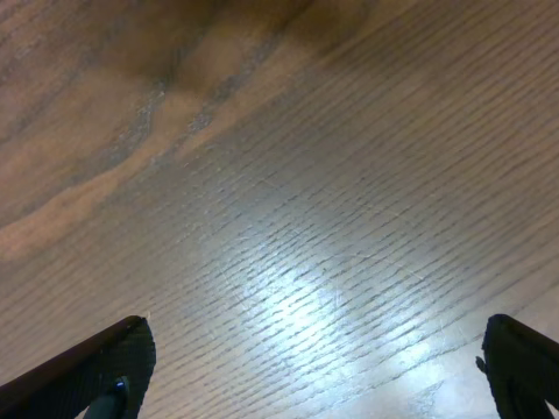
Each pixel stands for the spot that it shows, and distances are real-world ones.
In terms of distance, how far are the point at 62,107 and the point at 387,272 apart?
0.554ft

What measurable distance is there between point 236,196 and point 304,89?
0.190 feet

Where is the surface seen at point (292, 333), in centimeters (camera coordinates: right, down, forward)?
(0.8, 6.6, 20.1)

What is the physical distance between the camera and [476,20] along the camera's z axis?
0.151 m

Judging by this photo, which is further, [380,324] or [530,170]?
[380,324]

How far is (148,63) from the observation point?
0.542ft

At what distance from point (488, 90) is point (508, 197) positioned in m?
0.052

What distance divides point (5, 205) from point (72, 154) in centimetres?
4.4

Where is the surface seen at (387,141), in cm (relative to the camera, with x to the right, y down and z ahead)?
(4.9, -3.1, 16.8)

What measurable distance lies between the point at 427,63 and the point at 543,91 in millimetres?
54

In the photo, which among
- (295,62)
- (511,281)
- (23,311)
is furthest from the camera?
(23,311)

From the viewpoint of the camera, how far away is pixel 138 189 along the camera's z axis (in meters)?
0.182

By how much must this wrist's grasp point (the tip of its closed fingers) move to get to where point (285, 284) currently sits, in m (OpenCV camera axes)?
(-0.004, 0.004, 0.098)

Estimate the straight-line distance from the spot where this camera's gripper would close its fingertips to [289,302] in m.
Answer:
0.102

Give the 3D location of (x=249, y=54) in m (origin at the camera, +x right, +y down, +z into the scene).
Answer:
(-0.012, -0.066, 0.161)

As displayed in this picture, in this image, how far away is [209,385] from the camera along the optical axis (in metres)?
0.215

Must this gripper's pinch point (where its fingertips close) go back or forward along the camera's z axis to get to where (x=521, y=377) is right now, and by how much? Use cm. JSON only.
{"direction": "back", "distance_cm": 2.1}

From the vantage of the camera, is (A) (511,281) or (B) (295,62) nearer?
(B) (295,62)

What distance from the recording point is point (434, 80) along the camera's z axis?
15.9 cm

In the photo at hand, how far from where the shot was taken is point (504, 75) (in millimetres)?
156

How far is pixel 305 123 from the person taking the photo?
168 millimetres

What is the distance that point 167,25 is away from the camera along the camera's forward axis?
0.160 meters

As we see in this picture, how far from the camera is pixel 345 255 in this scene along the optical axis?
18.6 centimetres

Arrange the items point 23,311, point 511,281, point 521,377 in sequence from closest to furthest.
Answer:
point 521,377 < point 511,281 < point 23,311

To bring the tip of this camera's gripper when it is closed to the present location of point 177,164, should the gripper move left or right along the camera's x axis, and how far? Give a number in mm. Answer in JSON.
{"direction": "left", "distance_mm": 54}

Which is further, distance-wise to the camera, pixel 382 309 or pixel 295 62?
pixel 382 309

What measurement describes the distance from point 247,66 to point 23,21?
9.3 centimetres
